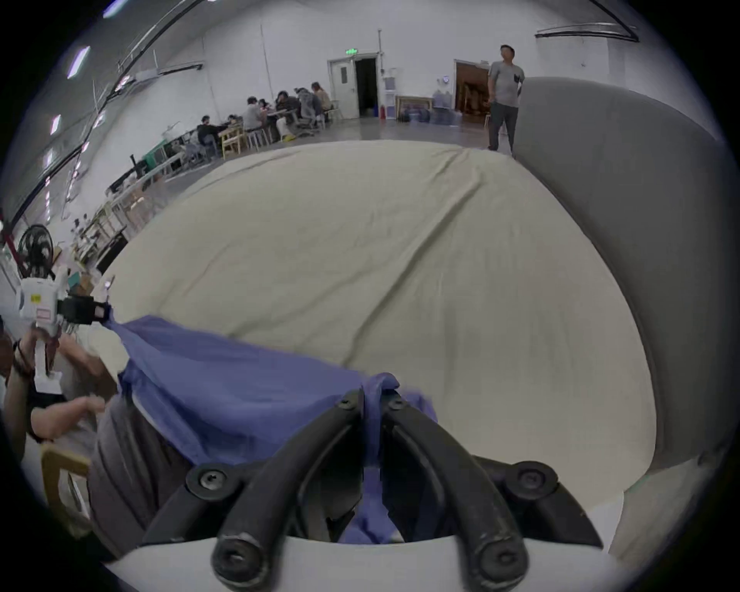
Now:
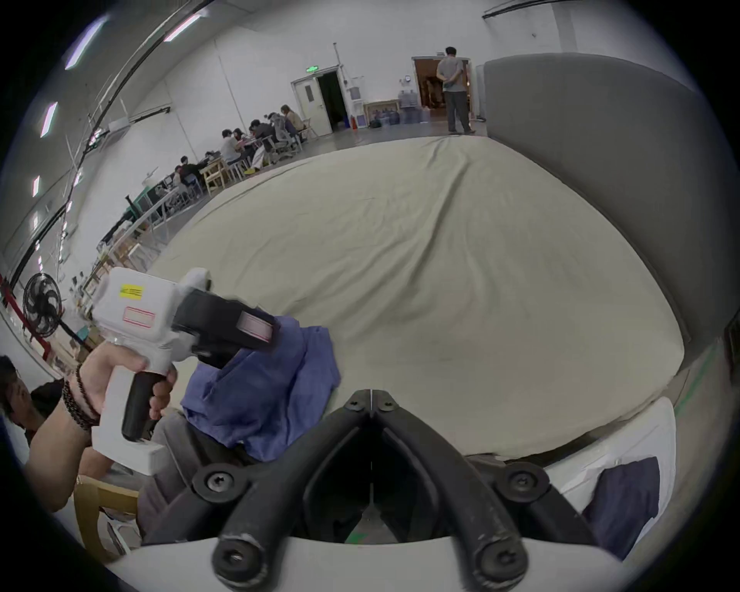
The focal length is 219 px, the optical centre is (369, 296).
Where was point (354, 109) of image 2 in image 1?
[385, 99]
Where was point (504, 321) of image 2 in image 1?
[450, 401]
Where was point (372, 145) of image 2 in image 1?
[388, 143]
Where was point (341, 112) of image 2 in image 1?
[373, 99]
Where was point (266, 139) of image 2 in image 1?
[290, 113]
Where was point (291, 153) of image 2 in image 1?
[313, 131]
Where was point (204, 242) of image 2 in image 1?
[191, 218]
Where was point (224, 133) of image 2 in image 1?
[250, 100]
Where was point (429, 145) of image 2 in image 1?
[445, 154]
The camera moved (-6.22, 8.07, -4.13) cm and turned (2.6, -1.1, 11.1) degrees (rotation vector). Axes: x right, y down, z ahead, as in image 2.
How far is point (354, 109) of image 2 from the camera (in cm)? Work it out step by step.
In image 1: (385, 99)
Lens distortion: too large to triangulate
Depth ≈ 468.7 cm
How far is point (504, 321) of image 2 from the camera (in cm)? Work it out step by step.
In image 1: (450, 401)
Lens distortion: too large to triangulate
Depth ≈ 26.5 cm
